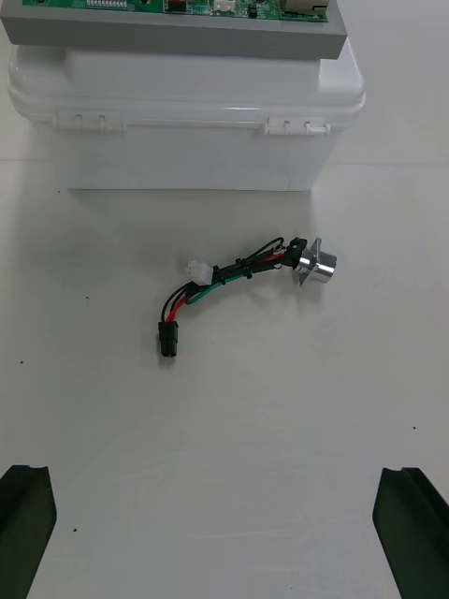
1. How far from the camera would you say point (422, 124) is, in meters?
Looks like 0.425 meters.
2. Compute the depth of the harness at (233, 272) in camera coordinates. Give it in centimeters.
The depth is 30.1 centimeters.
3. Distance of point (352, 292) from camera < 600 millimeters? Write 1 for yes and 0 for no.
1
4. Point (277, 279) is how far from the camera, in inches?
Roughly 12.9 inches from the viewpoint.
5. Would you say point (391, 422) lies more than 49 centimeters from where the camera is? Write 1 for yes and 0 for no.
0
